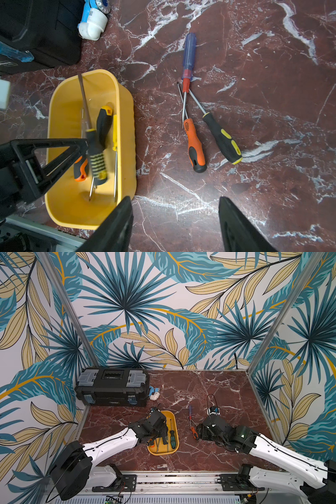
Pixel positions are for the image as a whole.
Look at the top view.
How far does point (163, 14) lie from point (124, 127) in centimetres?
24.0

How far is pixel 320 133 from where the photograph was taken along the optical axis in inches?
7.46

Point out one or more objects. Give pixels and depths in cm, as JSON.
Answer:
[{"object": "black-and-yellow screwdriver", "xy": [222, 139], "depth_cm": 21.2}, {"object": "orange-handled screwdriver", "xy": [195, 148], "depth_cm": 22.2}, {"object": "blue-handled screwdriver", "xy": [189, 54], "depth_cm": 25.1}, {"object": "yellow tray", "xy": [127, 122], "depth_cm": 25.4}, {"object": "tabletop", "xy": [281, 130], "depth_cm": 20.5}]

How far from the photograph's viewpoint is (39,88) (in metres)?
0.418

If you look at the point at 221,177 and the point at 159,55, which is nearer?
the point at 221,177

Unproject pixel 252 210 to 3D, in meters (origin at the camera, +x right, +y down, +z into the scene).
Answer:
(0.127, 0.118, 0.209)

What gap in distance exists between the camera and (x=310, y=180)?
188 mm

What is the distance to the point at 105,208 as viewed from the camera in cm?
27.0

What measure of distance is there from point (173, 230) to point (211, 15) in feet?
1.222

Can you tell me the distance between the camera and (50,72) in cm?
40.9

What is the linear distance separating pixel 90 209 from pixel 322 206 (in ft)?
1.213

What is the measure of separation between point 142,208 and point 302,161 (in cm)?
26.9

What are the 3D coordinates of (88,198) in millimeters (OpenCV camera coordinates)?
(-164, 140, 305)

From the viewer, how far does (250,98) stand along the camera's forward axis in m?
0.225

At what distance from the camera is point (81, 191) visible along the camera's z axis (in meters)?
0.312

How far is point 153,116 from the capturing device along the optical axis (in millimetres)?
283

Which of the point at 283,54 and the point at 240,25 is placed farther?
the point at 240,25

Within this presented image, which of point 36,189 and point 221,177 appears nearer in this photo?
point 36,189
